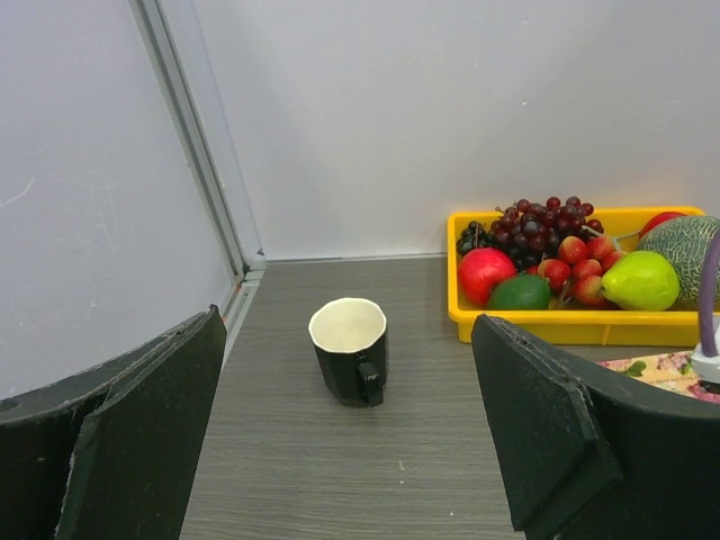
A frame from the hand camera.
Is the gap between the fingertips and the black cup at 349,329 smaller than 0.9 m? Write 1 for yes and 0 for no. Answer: 1
